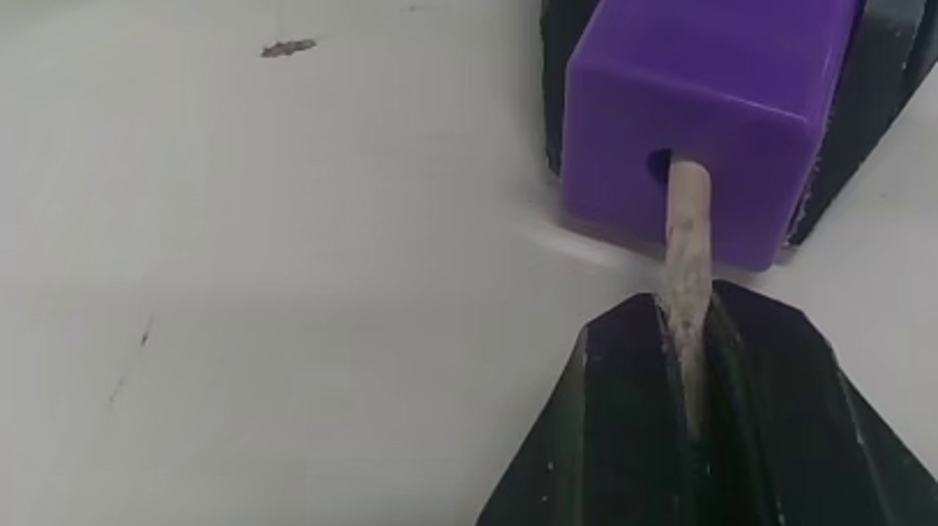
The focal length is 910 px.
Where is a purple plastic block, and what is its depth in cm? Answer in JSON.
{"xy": [706, 58], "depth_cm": 9.8}
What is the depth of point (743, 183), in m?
0.101
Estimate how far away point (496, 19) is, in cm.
13.0
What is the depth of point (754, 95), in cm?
9.5
